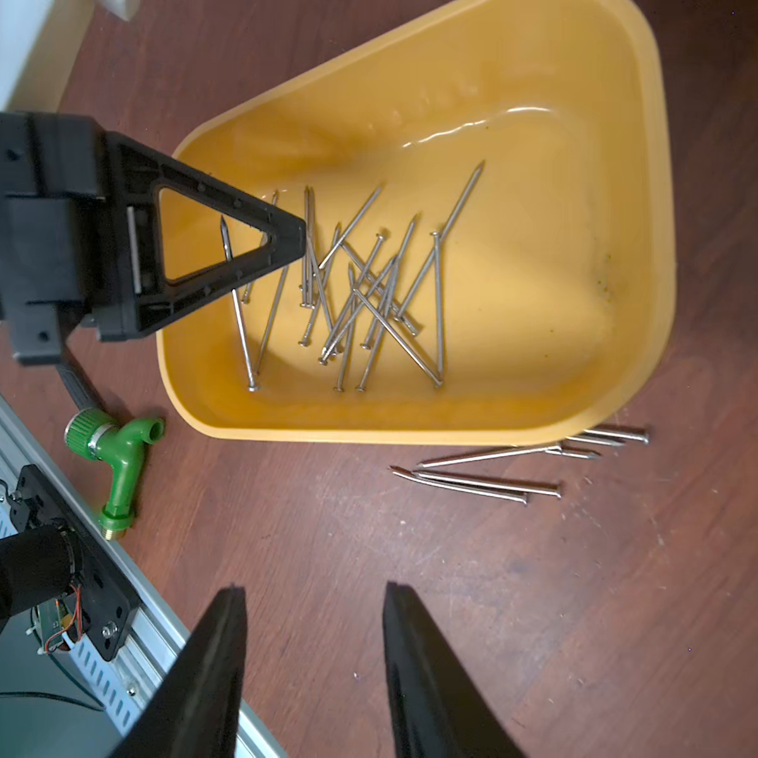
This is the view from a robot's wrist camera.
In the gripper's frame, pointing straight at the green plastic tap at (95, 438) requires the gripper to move down.
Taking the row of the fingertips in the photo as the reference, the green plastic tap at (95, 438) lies above it.
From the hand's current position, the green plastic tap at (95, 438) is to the left.
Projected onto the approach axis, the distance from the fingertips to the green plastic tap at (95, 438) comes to 23.1 cm.
